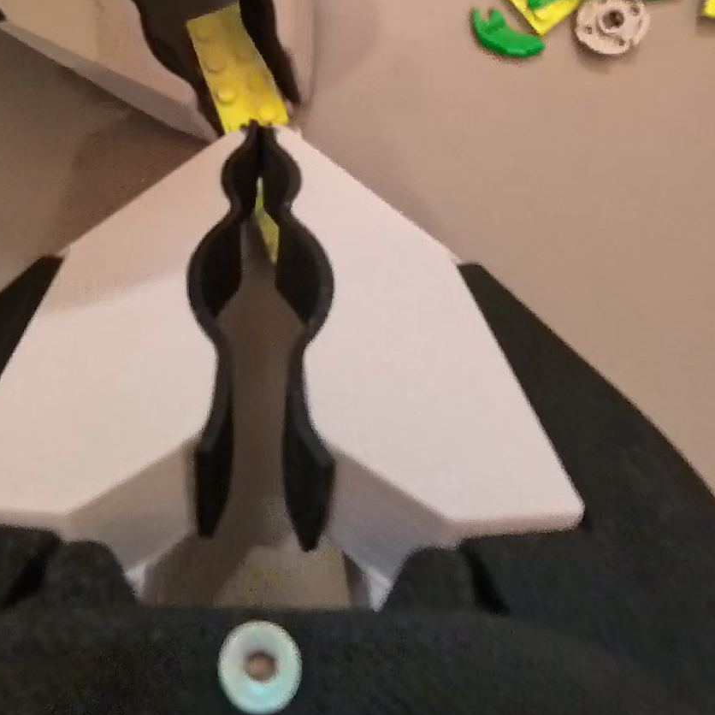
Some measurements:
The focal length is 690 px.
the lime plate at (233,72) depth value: 16 centimetres
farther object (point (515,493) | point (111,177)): point (111,177)
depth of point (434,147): 17 centimetres
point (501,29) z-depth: 16 centimetres
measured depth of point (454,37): 16 centimetres
